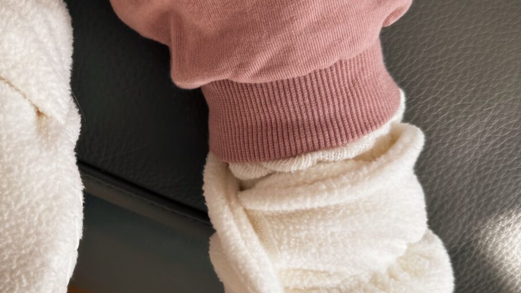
the ribbed cuff located at x=301, y=109 major axis length: 2.8 inches
